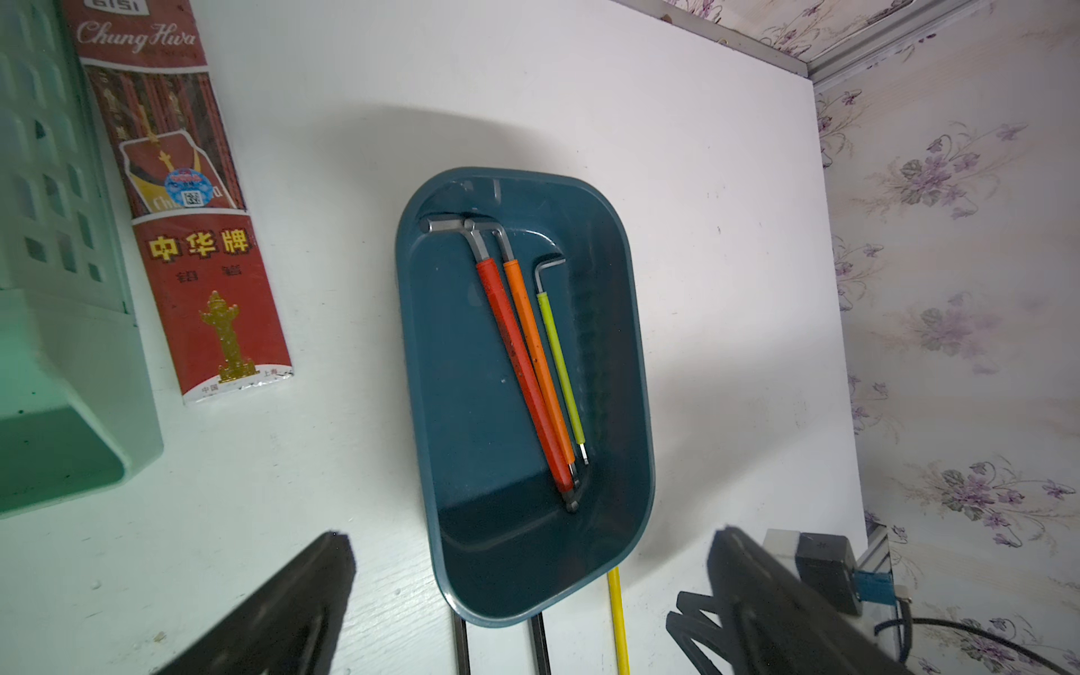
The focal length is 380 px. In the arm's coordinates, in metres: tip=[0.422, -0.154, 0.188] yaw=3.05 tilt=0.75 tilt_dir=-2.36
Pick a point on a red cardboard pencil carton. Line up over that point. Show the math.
Red cardboard pencil carton: at (136, 38)
Where the gripper would land: (416, 456)
Gap right in the image ≈ -0.127 m
Gap up in the image ≈ 0.193 m
Image right, in the arm's axes = (cos(yaw), sin(yaw)) = (cos(3.05), sin(3.05)) = (-0.996, 0.091)
Image up, in the arm's axes = (-sin(yaw), cos(yaw)) = (-0.091, -0.996)
Move = gap right × image right + gap up × image up = -0.127 × (-0.996, 0.091) + 0.193 × (-0.091, -0.996) = (0.109, -0.204) m
Target = tip + move = (0.422, -0.154) + (0.109, -0.204) = (0.531, -0.358) m
Length of the move = √(0.109² + (-0.204)²) = 0.231 m
Already lined up (within 0.02 m)? 0.231 ≥ 0.02, so no
